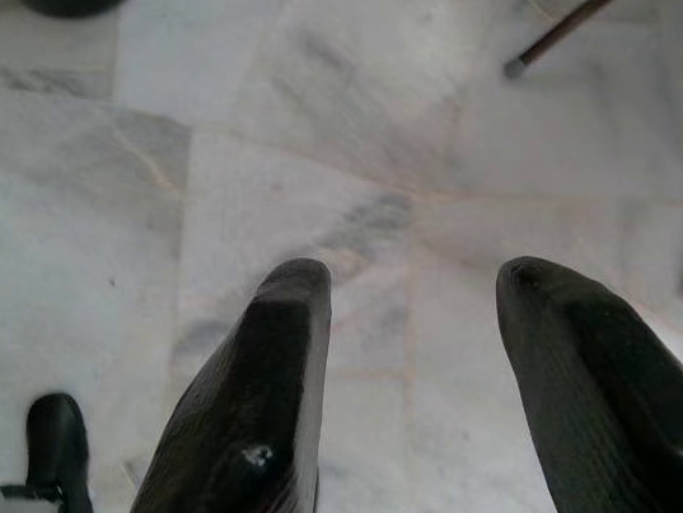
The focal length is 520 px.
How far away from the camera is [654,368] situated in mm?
61

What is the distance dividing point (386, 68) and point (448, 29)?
12.6 cm

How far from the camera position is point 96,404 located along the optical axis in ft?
2.198

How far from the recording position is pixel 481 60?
2.625ft

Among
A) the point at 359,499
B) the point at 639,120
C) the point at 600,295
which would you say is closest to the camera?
the point at 600,295

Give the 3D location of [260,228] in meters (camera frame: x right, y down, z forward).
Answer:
(-0.115, -0.040, 0.723)

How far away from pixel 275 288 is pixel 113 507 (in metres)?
0.721

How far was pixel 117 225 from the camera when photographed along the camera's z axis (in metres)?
0.711

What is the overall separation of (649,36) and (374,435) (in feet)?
2.581

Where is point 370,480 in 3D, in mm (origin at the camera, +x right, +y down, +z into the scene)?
(38, 292, 684)

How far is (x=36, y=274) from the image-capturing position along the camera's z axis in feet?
2.286

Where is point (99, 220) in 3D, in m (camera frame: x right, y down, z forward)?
(-0.338, -0.050, 0.712)

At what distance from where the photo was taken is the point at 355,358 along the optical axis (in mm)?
705

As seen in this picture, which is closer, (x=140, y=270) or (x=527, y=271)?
(x=527, y=271)

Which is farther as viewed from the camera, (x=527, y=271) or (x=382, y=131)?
(x=382, y=131)

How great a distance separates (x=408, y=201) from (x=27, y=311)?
54.4 cm

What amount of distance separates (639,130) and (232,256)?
2.244 feet

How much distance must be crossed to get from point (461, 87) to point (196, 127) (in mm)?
406

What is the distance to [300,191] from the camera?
0.734m

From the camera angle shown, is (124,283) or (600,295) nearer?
(600,295)

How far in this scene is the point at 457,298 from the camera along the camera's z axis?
72.8 centimetres

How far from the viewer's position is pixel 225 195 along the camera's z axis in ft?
2.383

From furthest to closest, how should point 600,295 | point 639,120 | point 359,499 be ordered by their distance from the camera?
point 639,120
point 359,499
point 600,295
